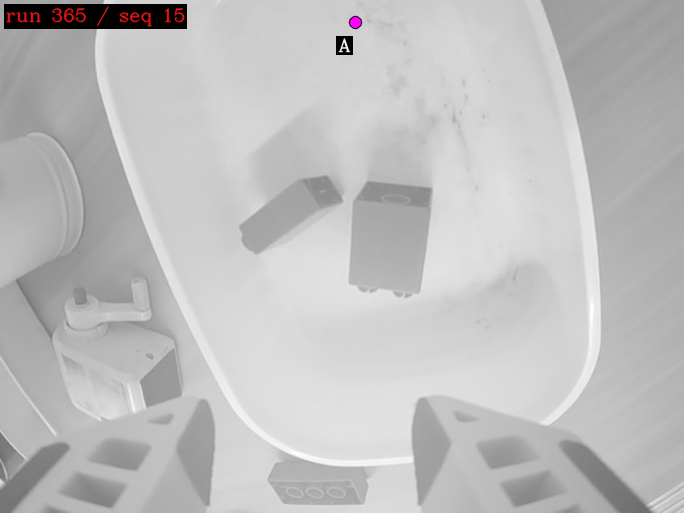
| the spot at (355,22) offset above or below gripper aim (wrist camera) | up 7.5 centimetres |
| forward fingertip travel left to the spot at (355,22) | 14.1 centimetres |
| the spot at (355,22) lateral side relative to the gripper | right |
